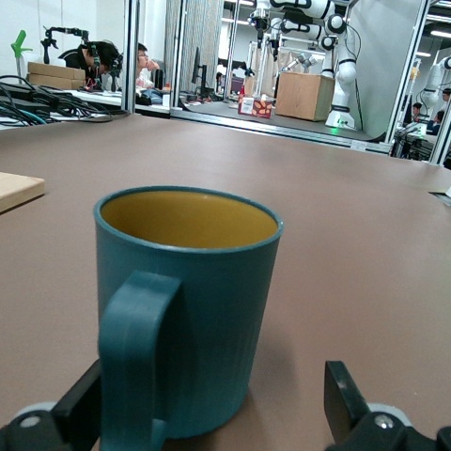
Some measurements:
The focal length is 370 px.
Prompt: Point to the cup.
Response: (188, 306)

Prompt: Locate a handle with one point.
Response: (134, 352)

